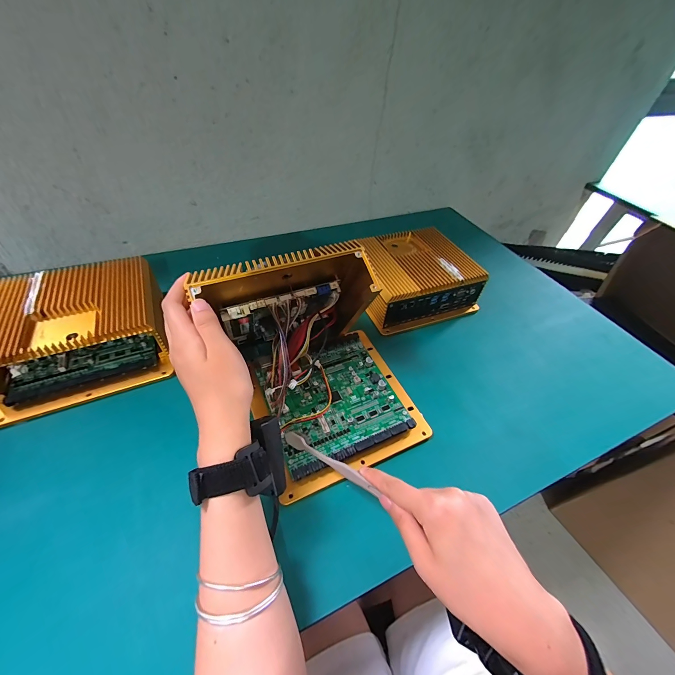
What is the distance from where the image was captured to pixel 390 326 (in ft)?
1.55

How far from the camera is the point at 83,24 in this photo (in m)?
0.36

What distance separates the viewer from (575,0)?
1.923ft

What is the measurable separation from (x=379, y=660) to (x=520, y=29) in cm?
106.2

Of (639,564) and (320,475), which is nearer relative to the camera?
(320,475)

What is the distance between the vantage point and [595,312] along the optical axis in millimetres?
516

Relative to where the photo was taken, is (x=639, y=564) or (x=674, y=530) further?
(x=639, y=564)

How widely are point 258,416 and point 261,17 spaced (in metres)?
0.54

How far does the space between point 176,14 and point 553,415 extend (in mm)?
707

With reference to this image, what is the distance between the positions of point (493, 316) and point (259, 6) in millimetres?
558

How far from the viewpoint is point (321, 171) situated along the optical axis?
0.60 meters

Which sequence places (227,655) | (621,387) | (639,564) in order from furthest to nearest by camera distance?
1. (639,564)
2. (621,387)
3. (227,655)

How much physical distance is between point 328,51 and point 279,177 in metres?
0.20

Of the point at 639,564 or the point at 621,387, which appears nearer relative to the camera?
the point at 621,387

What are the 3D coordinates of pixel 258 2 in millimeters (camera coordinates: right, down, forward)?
(-106, -448, 405)

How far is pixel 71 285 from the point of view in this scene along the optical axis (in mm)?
395

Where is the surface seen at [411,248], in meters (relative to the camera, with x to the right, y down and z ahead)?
(0.129, -0.155, 0.525)

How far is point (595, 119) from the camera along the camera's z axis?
0.78 meters

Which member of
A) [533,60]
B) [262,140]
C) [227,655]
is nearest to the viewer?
[227,655]

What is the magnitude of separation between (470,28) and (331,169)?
336 millimetres

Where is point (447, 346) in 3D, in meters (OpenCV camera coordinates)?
(0.165, 0.013, 0.455)

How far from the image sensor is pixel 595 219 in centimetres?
107.8

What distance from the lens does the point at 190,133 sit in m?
0.47
